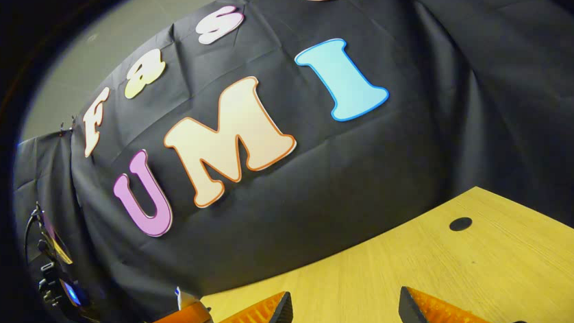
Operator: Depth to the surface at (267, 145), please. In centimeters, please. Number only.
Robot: 63
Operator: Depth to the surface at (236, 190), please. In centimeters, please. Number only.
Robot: 65
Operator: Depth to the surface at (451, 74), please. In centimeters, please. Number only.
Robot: 47
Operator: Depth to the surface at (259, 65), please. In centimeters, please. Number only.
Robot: 65
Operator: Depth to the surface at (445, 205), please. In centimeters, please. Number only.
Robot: 45
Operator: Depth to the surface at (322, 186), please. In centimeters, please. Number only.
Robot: 59
